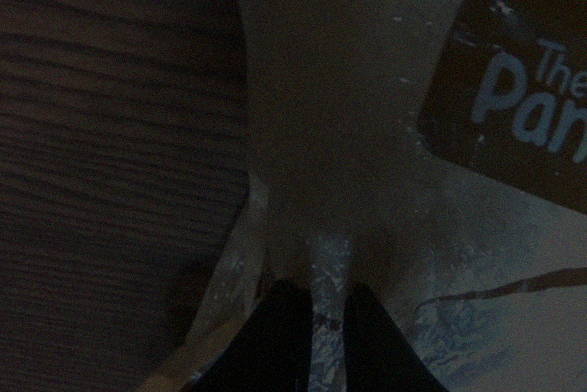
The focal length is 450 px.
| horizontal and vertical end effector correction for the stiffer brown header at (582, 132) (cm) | right by 5.1, then up by 3.7 |
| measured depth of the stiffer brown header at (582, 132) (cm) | 8.5 |
